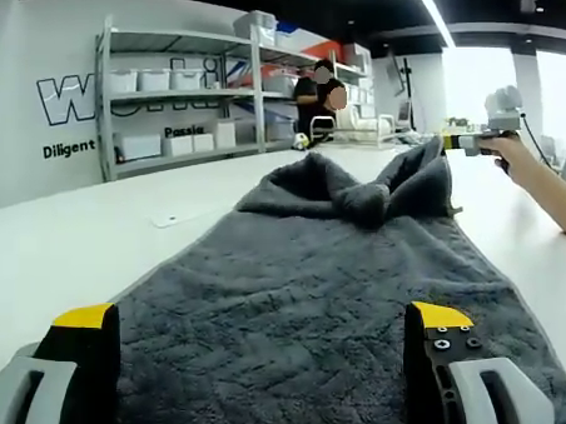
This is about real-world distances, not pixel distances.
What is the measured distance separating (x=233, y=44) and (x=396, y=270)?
291.8 cm

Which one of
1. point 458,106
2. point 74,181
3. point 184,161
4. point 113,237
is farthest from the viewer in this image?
point 458,106

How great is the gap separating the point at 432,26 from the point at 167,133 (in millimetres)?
5097

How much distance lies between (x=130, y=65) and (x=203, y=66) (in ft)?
2.94

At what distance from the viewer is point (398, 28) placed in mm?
3859

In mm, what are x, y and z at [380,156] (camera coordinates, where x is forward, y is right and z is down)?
(996, 392, -213)

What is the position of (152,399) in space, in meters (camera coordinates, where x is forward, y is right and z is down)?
(0.099, -0.064, 0.100)

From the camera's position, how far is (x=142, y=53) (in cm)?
208.6

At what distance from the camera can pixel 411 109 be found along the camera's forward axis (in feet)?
6.71

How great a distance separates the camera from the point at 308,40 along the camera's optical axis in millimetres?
3935

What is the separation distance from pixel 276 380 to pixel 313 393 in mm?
21

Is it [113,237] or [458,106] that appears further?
[458,106]

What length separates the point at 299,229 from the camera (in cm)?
32.8

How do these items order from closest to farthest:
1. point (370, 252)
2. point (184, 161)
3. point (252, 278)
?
point (252, 278) → point (370, 252) → point (184, 161)

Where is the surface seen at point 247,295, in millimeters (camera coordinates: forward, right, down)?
(196, -27, 65)

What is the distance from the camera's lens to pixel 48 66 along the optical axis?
1.42m

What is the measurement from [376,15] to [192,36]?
3.29 m

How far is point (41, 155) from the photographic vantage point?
5.290ft

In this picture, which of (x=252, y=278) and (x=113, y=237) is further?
(x=113, y=237)

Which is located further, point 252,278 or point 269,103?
point 269,103

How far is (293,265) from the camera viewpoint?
0.800 feet

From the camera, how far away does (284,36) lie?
9.246 feet

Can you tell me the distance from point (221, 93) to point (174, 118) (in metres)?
0.64
